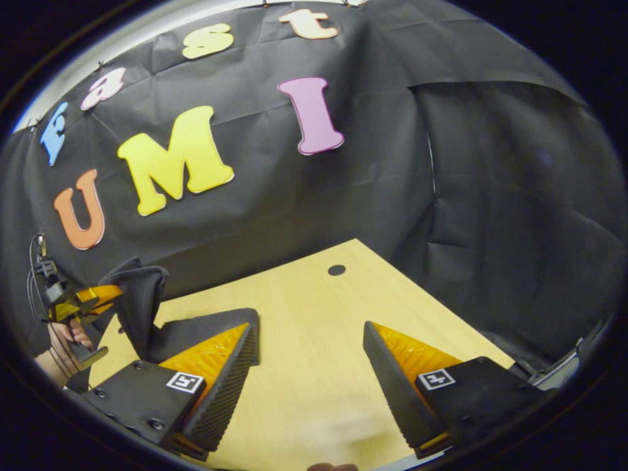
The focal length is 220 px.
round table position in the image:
Not in this picture
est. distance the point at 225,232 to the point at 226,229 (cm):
1.1
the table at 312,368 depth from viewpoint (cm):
33.7
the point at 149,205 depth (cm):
54.4
